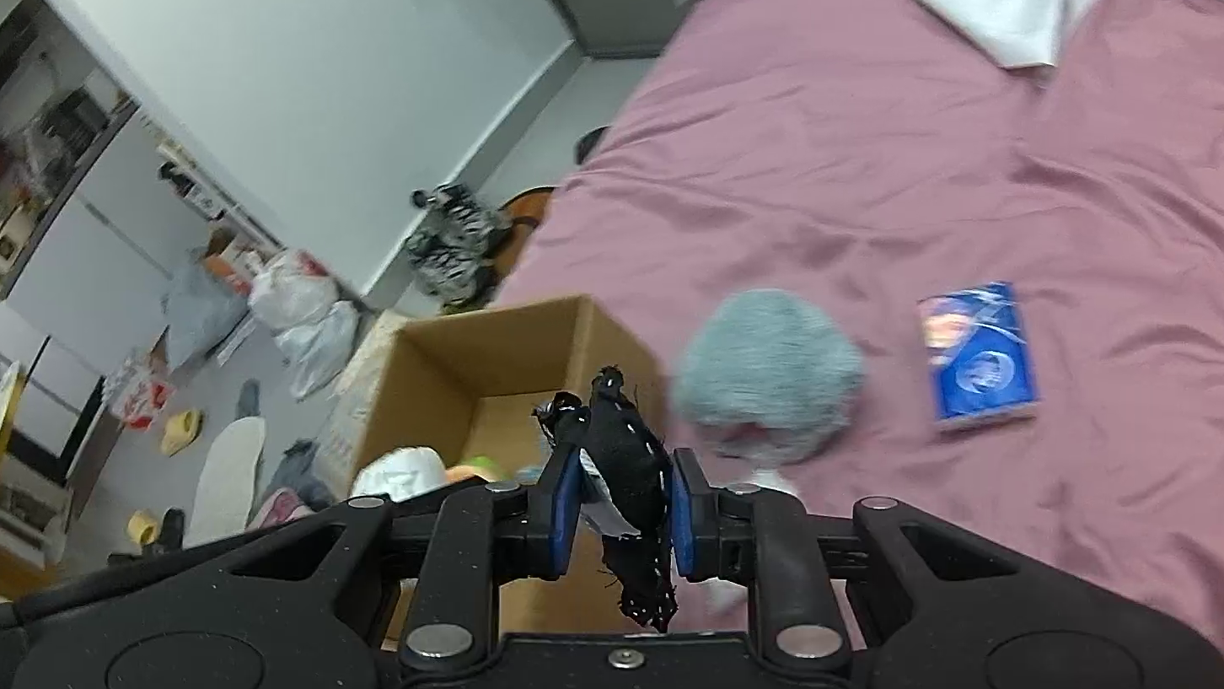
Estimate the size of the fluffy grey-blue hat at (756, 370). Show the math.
True span: about 8.6 cm
Edge pixels: (706, 320), (829, 442)
Apparent span = sqrt((829 - 706)^2 + (442 - 320)^2) = 173 px
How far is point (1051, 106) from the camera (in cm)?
33.9
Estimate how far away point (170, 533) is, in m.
1.27
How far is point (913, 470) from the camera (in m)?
0.28
